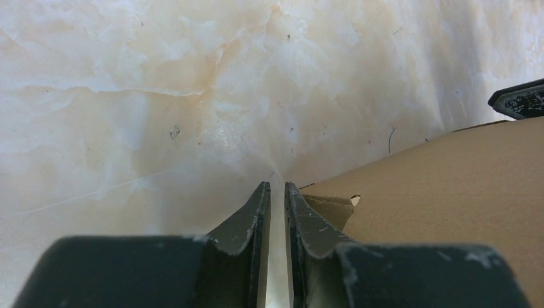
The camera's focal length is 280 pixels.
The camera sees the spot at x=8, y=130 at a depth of 10.1 cm.
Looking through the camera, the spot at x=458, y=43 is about 25.8 cm away.
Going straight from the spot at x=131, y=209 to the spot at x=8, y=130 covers 5.2 cm.
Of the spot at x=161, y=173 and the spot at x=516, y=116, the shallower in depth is the spot at x=161, y=173.
